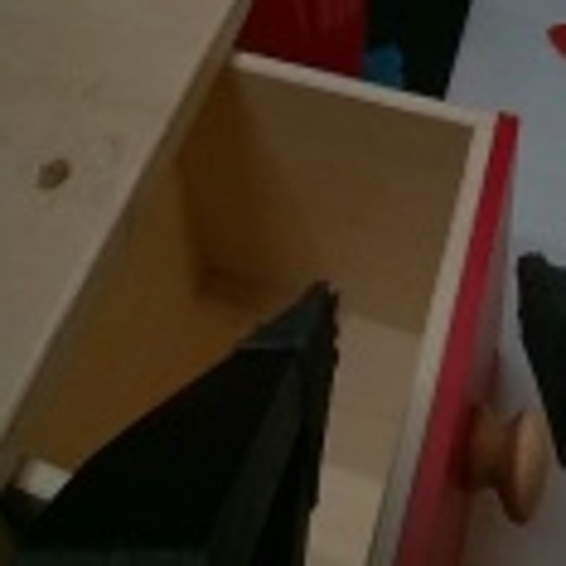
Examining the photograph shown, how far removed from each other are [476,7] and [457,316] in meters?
0.232

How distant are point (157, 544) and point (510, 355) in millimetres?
215

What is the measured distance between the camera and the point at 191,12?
0.229m

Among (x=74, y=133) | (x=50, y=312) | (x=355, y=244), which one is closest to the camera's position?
(x=50, y=312)

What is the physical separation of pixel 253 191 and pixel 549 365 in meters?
0.151

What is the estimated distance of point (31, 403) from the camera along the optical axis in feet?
0.580

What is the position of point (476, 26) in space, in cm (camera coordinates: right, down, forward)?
(9.7, -9.7, 36.2)

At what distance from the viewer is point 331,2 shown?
29.7 cm

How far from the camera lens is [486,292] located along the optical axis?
0.192 metres

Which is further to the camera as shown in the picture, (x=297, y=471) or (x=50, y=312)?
(x=50, y=312)

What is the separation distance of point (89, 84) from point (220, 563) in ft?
0.534

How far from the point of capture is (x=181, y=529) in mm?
78

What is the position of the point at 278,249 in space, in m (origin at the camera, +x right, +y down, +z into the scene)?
(-0.001, -0.009, 0.276)

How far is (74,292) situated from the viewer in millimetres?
185

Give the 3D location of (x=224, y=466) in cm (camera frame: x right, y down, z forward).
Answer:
(-0.6, 1.5, 8.7)

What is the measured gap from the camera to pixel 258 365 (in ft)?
0.367

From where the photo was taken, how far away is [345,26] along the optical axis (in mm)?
312

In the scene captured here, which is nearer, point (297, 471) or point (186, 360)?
point (297, 471)

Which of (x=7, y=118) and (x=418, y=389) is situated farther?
(x=7, y=118)

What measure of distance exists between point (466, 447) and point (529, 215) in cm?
12.7

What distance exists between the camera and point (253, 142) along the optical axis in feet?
0.811

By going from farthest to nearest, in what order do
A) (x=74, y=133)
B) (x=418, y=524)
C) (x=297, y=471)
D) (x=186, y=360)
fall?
(x=186, y=360) → (x=74, y=133) → (x=418, y=524) → (x=297, y=471)

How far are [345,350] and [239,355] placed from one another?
0.551 ft
